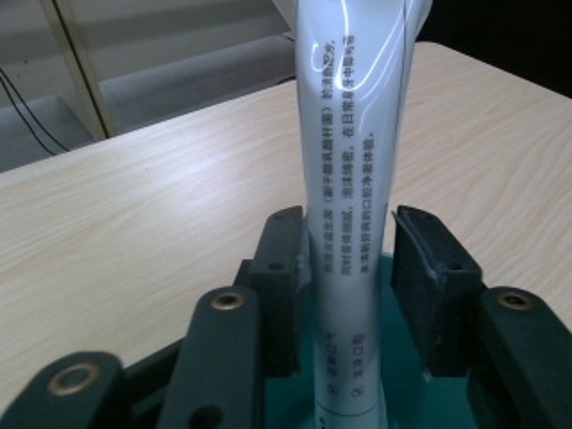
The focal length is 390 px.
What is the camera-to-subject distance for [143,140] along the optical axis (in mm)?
348

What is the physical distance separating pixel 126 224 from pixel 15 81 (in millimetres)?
1197

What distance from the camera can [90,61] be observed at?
129.1 cm

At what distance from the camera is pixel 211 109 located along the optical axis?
1.270 feet

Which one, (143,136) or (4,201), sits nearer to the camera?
(4,201)

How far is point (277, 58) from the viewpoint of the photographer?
2.086m

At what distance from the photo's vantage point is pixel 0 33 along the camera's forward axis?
1096 millimetres

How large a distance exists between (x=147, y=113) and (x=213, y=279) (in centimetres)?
158.7

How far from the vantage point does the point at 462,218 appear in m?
0.275

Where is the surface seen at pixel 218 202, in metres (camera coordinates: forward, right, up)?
(0.291, -0.049, 0.009)

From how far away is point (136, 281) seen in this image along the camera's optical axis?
0.789ft

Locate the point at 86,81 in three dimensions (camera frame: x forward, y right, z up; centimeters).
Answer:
(132.2, -65.5, 44.0)

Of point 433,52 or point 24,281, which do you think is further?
point 433,52

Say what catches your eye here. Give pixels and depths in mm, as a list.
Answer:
- white tube [354,179]: 80 mm

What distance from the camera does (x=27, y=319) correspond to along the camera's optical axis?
0.733ft

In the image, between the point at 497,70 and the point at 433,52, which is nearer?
the point at 497,70

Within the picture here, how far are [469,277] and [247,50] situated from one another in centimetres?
224.9

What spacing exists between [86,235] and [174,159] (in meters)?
0.093
